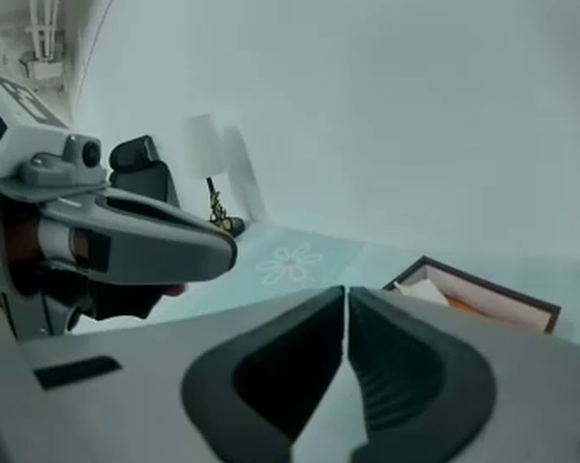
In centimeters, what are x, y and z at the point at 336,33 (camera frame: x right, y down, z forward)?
(7.9, -39.1, 40.3)

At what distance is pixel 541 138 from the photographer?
0.864ft

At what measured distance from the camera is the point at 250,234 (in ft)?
2.658

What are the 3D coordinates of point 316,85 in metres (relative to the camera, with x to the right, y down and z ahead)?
(0.048, -0.315, 0.496)

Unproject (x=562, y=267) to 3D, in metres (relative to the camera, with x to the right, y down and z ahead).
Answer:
(0.469, 0.102, 0.314)

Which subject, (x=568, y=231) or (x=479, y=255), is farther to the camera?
(x=479, y=255)

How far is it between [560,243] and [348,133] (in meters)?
0.476

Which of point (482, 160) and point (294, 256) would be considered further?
point (294, 256)

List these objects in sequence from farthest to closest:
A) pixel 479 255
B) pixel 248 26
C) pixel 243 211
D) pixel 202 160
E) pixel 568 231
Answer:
pixel 243 211, pixel 202 160, pixel 248 26, pixel 479 255, pixel 568 231

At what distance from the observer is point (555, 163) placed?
0.871 feet

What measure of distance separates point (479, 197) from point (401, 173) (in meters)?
0.159

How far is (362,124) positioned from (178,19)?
0.829 metres

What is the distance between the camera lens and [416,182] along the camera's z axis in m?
0.455

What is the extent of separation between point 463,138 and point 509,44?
177 mm

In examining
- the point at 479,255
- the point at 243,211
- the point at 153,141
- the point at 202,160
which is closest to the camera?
the point at 479,255

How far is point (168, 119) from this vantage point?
3.418ft

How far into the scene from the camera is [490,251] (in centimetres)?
41.5

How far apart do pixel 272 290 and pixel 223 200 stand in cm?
52.8

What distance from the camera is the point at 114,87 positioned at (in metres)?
1.498

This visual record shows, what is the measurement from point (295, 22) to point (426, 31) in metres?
0.301

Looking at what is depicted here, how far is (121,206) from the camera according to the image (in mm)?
165

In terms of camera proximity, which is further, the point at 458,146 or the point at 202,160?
the point at 202,160

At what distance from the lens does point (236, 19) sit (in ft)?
1.814
